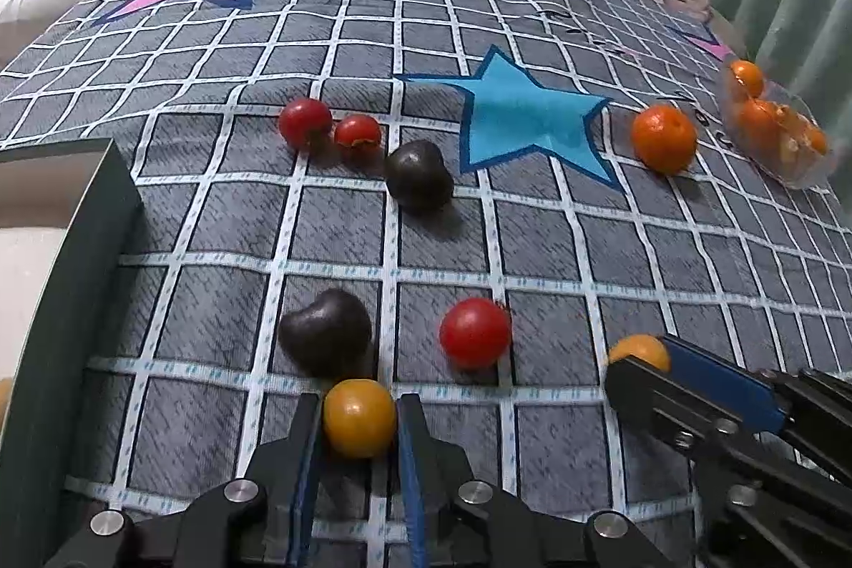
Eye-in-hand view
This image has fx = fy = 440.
**Question:** Ignoring how they appear in the image, which is bigger: the yellow-orange tomato located at (360, 418) or the orange located at (664, 139)? Format: JSON
**Answer:** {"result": "orange"}

**Question:** For the orange located at (664, 139) to reach the red tomato located at (476, 332), which vertical direction in the image does it need to move? Format: JSON
**Answer:** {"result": "down"}

**Question:** The dark green box located at (70, 292): which way does the dark plum have to move to get there, right or left? Format: JSON
**Answer:** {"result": "left"}

**Question:** camera-relative depth of the orange located at (664, 139) versus the dark plum: closer or farther? Format: JSON
**Answer:** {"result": "farther"}

**Question:** Seen in the photo, is the orange located at (664, 139) positioned left or right of the red tomato located at (476, 332)? Format: JSON
**Answer:** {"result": "right"}

**Question:** To get to the dark green box located at (70, 292), must the yellow-orange tomato located at (360, 418) move right or left in the picture? Format: JSON
**Answer:** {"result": "left"}

**Question:** The yellow-orange tomato located at (360, 418) is fixed. To meet it, should the orange located at (664, 139) go farther from the camera or closer to the camera? Reply with one of those two words. Format: JSON
**Answer:** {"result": "closer"}

**Question:** To be at the dark green box located at (70, 292), must the orange located at (664, 139) go farther from the camera or closer to it? Format: JSON
**Answer:** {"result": "closer"}

